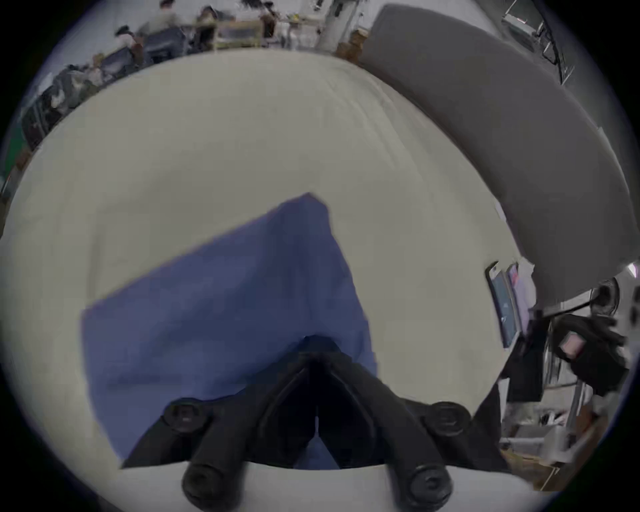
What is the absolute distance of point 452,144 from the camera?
466 millimetres

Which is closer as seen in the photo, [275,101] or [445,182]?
[275,101]

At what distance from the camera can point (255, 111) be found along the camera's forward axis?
230mm

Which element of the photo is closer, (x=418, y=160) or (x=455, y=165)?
(x=418, y=160)

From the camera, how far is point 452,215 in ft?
0.921

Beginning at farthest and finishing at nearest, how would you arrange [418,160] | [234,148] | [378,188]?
[418,160] > [378,188] > [234,148]

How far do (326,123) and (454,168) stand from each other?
0.355m

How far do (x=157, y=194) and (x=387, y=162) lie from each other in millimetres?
316

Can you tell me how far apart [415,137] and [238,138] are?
15.71 inches

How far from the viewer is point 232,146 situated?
191 millimetres

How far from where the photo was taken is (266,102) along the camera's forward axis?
24.6 cm

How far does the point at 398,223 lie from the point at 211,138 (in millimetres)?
265

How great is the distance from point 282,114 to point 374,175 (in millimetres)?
176

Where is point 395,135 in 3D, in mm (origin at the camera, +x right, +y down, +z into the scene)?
(156, -253, 324)

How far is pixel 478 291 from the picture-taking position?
23.5 cm

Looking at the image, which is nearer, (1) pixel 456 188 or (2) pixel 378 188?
(2) pixel 378 188

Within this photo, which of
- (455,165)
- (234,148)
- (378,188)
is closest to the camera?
(234,148)

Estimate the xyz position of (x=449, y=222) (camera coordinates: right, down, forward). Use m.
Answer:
(0.217, -0.058, 0.267)

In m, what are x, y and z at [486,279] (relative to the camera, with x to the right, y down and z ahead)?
(0.298, 0.041, 0.254)

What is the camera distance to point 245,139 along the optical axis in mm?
201

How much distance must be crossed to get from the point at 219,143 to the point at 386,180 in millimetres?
230

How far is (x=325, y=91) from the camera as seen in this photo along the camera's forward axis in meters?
0.323

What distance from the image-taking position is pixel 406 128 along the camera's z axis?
367 mm
